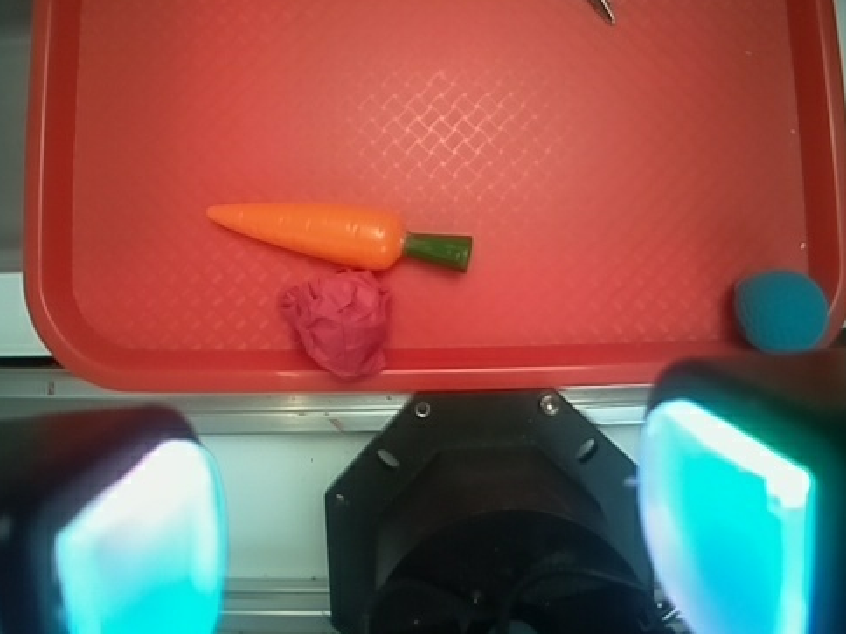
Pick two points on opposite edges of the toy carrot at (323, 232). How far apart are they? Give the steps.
Real size ~ 12.7 cm
Edge pixels: (206, 213), (470, 256)
Size in the image = sqrt((470 - 206)**2 + (256 - 213)**2) = 267 px
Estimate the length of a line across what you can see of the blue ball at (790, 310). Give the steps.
Real size ~ 4.2 cm
Edge pixels: (735, 310), (829, 310)
Size in the image = 829 - 735 = 94 px
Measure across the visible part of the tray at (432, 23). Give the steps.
Real size ~ 41.0 cm
Edge pixels: (30, 103), (843, 103)
Size in the image = 843 - 30 = 813 px
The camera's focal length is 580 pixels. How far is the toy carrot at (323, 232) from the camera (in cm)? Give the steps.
Depth = focal length * real size / size in the image = 580 * 12.7 / 267 = 27.6 cm
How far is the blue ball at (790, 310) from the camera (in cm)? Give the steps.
Depth = focal length * real size / size in the image = 580 * 4.2 / 94 = 25.9 cm
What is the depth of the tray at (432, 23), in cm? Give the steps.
Depth = focal length * real size / size in the image = 580 * 41.0 / 813 = 29.2 cm
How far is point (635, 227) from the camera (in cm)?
29.0
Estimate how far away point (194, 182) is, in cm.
28.6
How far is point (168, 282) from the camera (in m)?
0.283
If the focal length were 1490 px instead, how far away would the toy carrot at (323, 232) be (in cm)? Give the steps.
Depth = focal length * real size / size in the image = 1490 * 12.7 / 267 = 70.9 cm
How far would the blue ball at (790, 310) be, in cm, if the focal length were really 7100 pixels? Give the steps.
Depth = focal length * real size / size in the image = 7100 * 4.2 / 94 = 317.2 cm
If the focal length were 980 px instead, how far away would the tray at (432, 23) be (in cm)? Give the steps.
Depth = focal length * real size / size in the image = 980 * 41.0 / 813 = 49.4 cm
